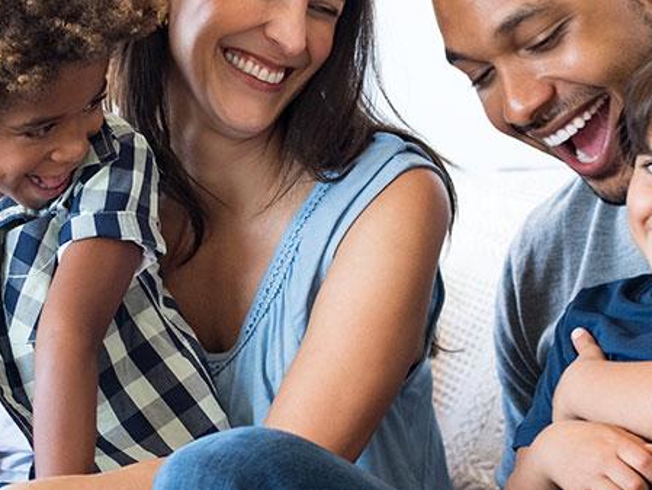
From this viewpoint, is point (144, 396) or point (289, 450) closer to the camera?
point (289, 450)

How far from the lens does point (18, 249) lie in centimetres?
159

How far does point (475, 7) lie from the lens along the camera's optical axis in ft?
5.43

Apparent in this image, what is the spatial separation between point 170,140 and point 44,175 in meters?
0.27

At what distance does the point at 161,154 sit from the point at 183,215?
0.22ft

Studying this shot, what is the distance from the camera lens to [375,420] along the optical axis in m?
1.55

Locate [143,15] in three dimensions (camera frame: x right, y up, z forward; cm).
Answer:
(-15, 19, 160)

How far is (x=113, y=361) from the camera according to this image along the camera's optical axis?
5.36ft

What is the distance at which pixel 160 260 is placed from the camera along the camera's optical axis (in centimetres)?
176

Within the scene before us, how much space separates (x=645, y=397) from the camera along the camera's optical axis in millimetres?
1316

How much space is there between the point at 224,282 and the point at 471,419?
0.33 metres

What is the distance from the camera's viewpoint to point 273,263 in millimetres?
1706

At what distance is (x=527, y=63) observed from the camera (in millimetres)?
1648

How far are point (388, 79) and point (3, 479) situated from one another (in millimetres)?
1187

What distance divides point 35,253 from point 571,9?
500 millimetres

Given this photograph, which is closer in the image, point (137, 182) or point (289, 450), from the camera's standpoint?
point (289, 450)

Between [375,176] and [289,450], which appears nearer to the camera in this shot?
[289,450]

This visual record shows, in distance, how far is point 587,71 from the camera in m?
1.63

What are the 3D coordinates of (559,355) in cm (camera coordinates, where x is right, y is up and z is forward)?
(18, -9, 148)

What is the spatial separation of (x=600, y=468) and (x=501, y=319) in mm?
446

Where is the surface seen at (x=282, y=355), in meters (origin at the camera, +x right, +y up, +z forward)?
(-0.04, -0.10, 1.67)
